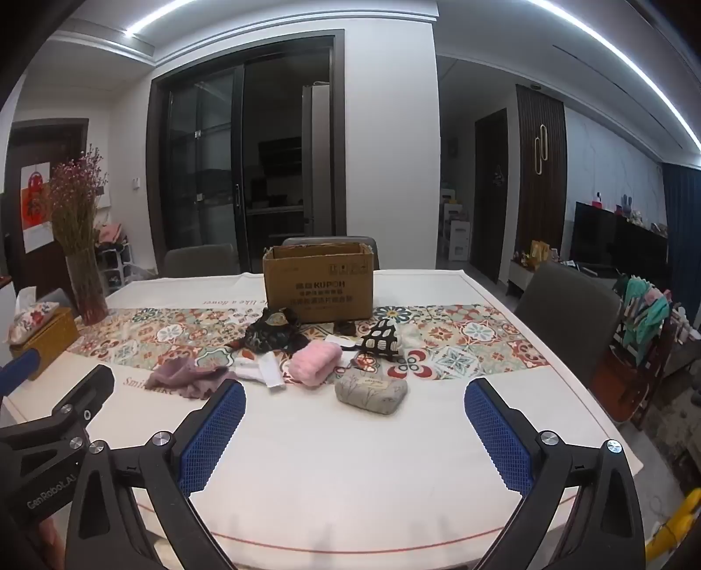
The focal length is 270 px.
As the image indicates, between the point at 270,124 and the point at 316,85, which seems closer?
the point at 316,85

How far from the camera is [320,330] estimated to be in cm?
56.9

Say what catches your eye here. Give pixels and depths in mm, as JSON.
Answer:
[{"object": "grey pouch", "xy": [371, 391], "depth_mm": 357}, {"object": "pink roll", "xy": [314, 361], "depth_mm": 403}, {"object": "open cardboard box", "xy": [319, 283], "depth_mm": 559}, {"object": "white table", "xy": [351, 461], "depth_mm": 284}]

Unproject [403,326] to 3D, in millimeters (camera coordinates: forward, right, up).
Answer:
(583, 107, -54)

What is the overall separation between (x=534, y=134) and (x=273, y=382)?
303.2 centimetres

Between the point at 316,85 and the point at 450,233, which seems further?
the point at 450,233

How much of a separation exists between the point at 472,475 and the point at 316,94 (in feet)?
6.898

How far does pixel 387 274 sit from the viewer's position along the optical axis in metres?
0.912

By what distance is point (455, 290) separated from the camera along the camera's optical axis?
30.42 inches

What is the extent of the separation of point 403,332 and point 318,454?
33.0 centimetres

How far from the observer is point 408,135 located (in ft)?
4.617

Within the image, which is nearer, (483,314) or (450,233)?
(483,314)

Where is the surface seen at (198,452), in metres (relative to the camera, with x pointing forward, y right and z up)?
(0.064, -0.049, -0.047)

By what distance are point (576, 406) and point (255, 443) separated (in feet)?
1.637

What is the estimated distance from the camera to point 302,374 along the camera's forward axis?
39.0 centimetres

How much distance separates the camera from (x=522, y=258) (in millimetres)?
2284

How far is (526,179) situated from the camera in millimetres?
2100

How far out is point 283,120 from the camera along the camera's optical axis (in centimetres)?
309.6
